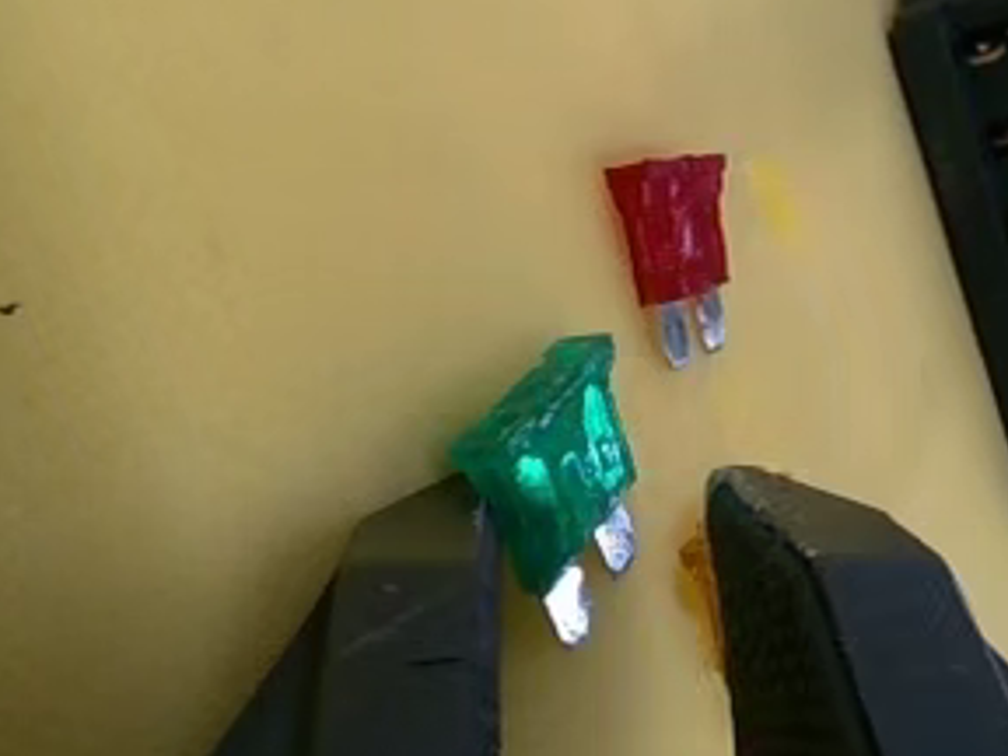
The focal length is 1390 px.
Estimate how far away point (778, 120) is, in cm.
17.2
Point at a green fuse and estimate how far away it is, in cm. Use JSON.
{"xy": [544, 463], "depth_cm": 10.0}
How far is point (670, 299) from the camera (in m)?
0.134
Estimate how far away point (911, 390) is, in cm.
20.0
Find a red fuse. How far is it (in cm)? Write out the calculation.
Position in the image: (670, 229)
Edges: (663, 159), (696, 356)
Span in pixels = √((696 - 663)² + (356 - 159)²) = 200 px
True span ≈ 2.0 cm
Depth = focal length · true span / span in pixels = 1390 · 2.0 / 200 = 13.9 cm
